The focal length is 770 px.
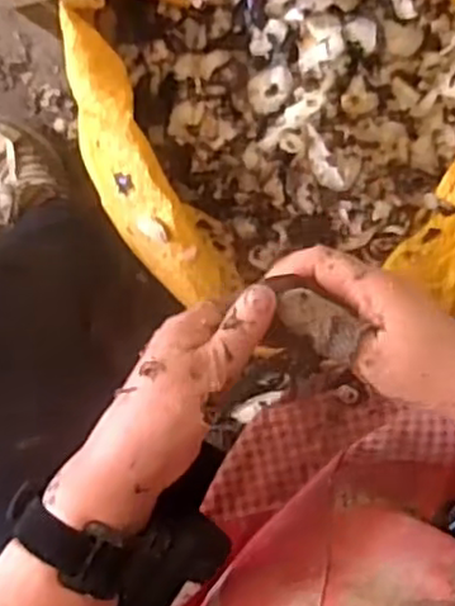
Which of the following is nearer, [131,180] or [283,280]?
[283,280]

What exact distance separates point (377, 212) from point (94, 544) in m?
0.290

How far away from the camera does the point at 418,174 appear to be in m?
0.534

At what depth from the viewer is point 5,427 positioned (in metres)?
0.487

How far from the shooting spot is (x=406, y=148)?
1.735 ft

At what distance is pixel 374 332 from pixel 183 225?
0.182 meters

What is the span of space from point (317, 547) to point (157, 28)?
0.375 meters

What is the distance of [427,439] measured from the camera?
491 millimetres

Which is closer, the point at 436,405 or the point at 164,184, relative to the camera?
the point at 436,405

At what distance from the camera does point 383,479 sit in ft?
1.466

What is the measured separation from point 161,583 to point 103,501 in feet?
0.211

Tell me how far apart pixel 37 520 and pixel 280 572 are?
0.435ft

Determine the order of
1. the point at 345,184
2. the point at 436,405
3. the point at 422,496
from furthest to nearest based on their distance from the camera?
1. the point at 345,184
2. the point at 422,496
3. the point at 436,405

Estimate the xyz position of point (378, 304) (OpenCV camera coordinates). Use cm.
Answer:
(7.9, 0.1, 39.7)

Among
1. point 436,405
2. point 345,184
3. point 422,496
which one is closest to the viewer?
point 436,405

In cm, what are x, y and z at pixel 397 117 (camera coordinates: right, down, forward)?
(11.7, -12.8, 52.6)

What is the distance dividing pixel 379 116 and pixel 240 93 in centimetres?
9.8

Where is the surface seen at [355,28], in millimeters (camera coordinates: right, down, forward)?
(85, -181, 511)

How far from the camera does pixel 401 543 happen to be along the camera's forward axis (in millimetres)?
395

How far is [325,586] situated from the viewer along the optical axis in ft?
1.282

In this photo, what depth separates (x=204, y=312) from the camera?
0.422 meters

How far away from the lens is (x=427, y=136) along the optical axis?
1.739 ft
